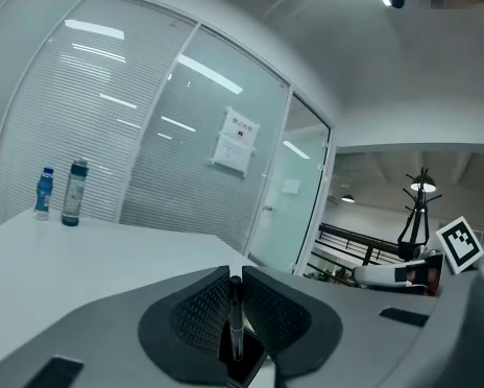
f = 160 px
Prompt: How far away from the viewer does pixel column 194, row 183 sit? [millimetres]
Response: Maybe 1145 millimetres.

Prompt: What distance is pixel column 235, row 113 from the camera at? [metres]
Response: I'd say 1.230 metres.

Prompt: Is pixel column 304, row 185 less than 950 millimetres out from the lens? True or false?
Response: False

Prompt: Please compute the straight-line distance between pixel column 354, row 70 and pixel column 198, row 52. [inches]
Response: approx 99.8 inches

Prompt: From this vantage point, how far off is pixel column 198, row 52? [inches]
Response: It's roughly 39.0 inches from the lens.

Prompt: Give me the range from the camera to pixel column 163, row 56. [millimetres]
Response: The camera is 868 millimetres from pixel column 163, row 56.

